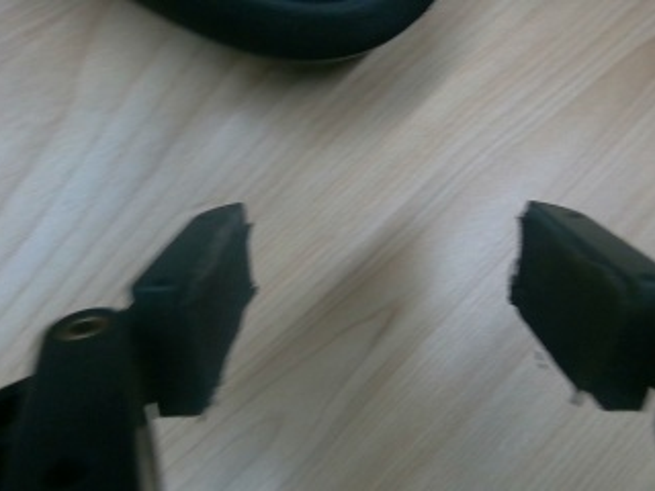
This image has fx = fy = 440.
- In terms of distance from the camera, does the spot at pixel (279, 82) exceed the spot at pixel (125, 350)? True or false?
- True
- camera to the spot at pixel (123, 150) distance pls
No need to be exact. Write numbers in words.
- One hundred thirty-nine millimetres
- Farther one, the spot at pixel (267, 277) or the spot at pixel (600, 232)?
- The spot at pixel (267, 277)
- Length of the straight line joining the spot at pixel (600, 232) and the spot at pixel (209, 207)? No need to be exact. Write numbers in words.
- One hundred six millimetres
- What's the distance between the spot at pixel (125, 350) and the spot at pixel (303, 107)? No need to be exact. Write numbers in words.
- Ninety-nine millimetres
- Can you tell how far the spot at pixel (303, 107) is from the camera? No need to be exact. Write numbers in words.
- One hundred forty-two millimetres
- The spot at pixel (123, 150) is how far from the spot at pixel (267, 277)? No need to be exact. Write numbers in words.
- Fifty-eight millimetres
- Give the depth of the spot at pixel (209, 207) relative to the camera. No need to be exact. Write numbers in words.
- One hundred thirty-nine millimetres
